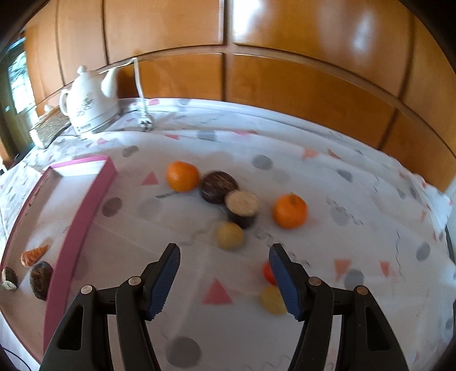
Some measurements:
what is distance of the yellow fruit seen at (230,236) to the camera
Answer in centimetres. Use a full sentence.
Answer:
From where the picture was taken, the yellow fruit seen at (230,236) is about 16.2 centimetres away.
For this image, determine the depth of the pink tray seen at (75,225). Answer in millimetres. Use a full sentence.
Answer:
The distance between the lens and the pink tray seen at (75,225) is 142 millimetres.
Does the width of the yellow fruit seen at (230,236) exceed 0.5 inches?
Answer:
Yes
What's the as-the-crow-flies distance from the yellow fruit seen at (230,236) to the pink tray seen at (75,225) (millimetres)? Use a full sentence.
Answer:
The pink tray seen at (75,225) lies at a distance from the yellow fruit seen at (230,236) of about 172 millimetres.
